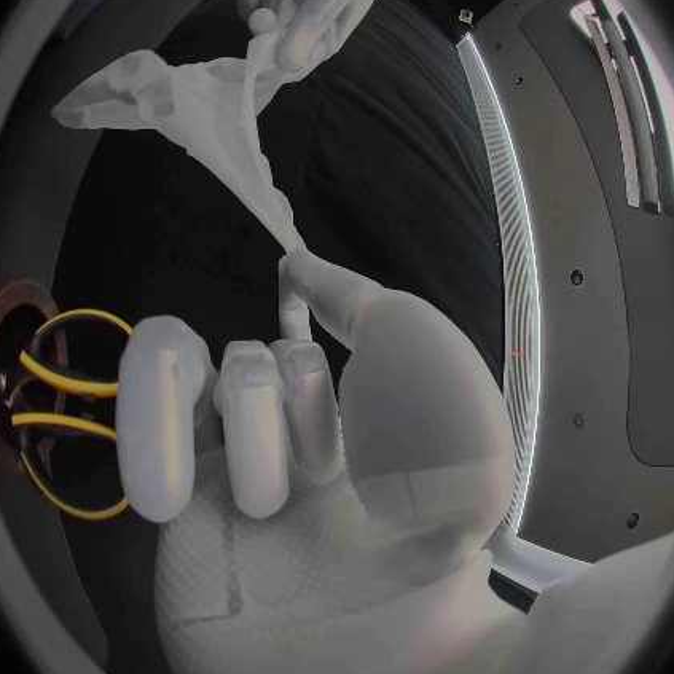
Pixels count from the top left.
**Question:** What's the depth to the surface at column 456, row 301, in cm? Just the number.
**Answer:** 90.5

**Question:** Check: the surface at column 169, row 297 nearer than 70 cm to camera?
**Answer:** Yep

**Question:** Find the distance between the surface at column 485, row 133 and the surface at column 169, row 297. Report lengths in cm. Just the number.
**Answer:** 209.9

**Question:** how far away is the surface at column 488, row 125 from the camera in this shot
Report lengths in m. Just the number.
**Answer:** 1.107

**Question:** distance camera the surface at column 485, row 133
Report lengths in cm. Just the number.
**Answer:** 114.1

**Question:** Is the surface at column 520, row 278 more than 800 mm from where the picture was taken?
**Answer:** Yep

